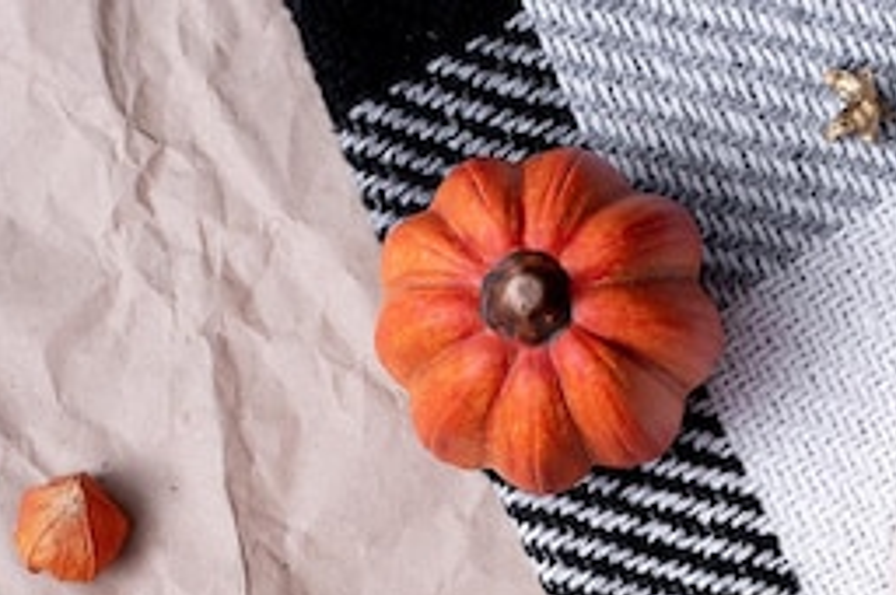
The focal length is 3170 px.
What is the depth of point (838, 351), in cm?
74.2
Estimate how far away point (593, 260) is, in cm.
69.5
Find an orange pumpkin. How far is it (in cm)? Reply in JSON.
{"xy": [547, 320], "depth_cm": 68.9}
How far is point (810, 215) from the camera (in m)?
0.745
